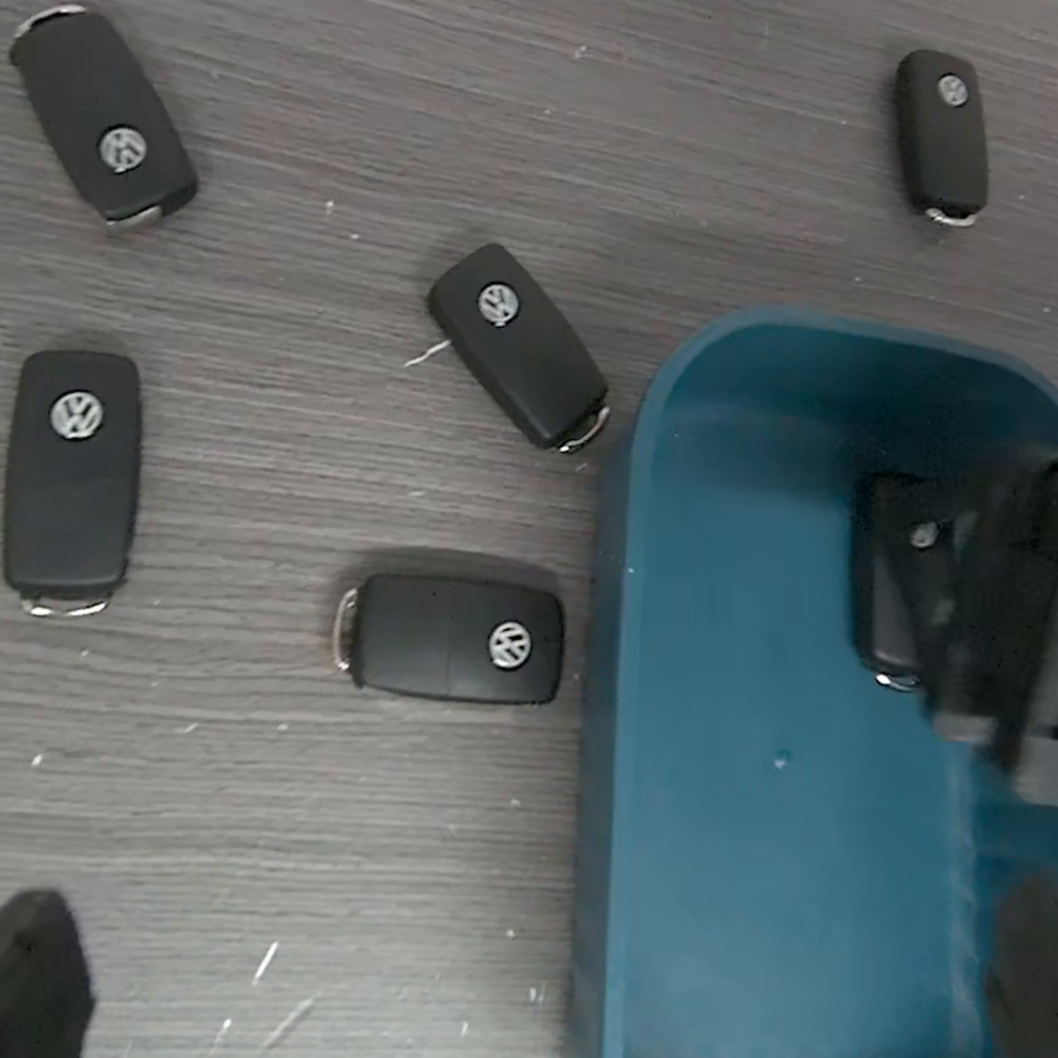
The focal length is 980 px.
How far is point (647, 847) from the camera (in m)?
0.304
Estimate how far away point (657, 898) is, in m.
0.301
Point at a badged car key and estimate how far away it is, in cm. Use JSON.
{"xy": [80, 394], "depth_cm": 27.8}
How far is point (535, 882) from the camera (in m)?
0.297
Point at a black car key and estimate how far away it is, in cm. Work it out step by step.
Pixel: (99, 114)
Edge pixels: (44, 12), (159, 216)
Size in the image = sqrt((159 - 44)^2 + (216 - 12)^2) = 234 px
True size ≈ 7.2 cm
Distance = focal length * true size / size in the image = 980 * 7.2 / 234 = 30.2 cm
